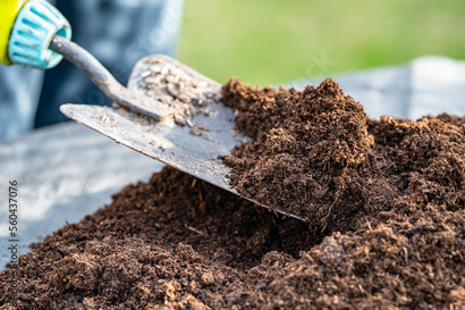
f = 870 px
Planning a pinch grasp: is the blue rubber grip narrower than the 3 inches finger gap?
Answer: yes
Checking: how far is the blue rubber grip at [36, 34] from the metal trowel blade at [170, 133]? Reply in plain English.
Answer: Roughly 3.4 inches in a straight line.
